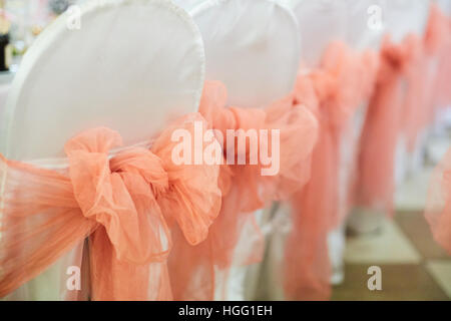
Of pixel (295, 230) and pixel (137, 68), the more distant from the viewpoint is pixel (295, 230).
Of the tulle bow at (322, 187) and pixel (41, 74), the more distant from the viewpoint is the tulle bow at (322, 187).
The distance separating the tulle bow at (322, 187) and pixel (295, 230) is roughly 0.13 m.
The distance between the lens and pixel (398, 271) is 2.36 m.
